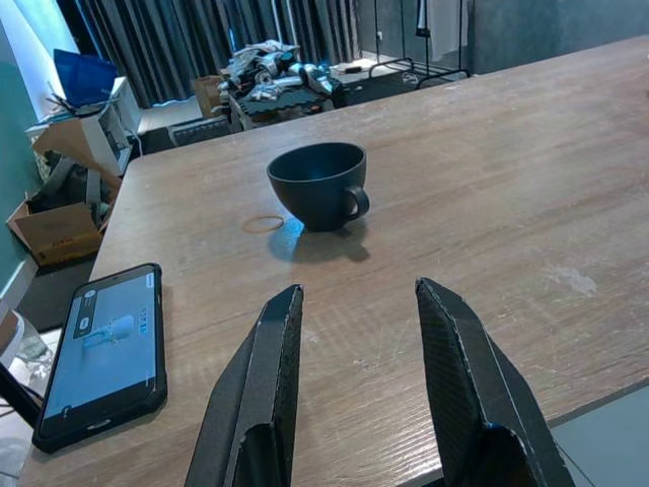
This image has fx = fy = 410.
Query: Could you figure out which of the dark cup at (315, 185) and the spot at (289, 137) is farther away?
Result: I think the spot at (289, 137).
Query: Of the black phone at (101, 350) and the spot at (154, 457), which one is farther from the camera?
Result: The black phone at (101, 350) is deeper.
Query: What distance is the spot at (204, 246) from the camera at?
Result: The camera is 42.1 cm from the spot at (204, 246).
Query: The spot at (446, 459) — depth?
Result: Somewhere near 7.6 cm.
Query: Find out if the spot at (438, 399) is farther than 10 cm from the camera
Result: no
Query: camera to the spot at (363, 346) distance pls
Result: I'd estimate 27.2 cm.
